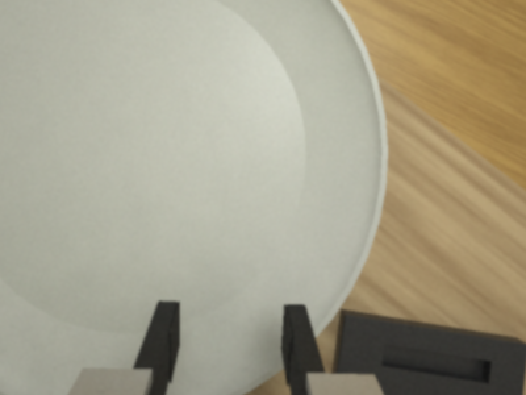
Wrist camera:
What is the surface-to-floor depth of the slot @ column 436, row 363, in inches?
0.2 inches
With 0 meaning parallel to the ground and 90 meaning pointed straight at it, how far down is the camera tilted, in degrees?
88°
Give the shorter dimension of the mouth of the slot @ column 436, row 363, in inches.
0.4 inches
